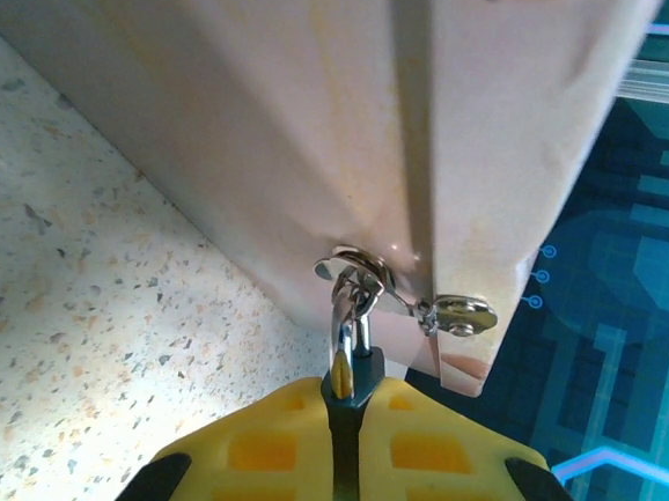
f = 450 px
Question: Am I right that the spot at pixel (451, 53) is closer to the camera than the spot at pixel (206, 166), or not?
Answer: yep

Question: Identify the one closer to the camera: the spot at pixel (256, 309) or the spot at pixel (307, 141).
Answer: the spot at pixel (307, 141)

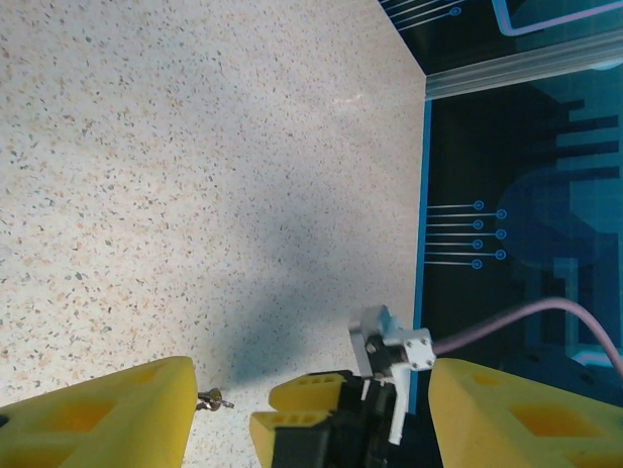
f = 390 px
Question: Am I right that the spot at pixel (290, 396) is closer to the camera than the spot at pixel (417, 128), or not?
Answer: yep

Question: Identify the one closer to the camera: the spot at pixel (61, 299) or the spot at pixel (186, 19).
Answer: the spot at pixel (61, 299)

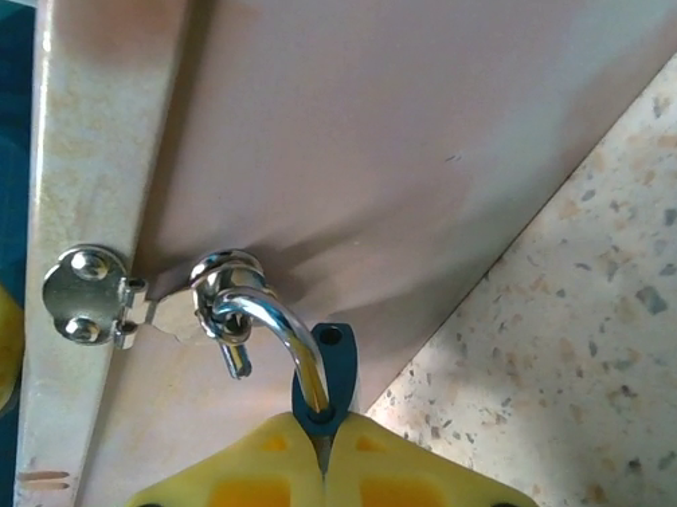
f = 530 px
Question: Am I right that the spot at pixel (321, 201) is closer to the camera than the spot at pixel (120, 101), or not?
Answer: nope

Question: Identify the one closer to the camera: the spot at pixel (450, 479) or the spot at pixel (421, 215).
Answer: the spot at pixel (450, 479)

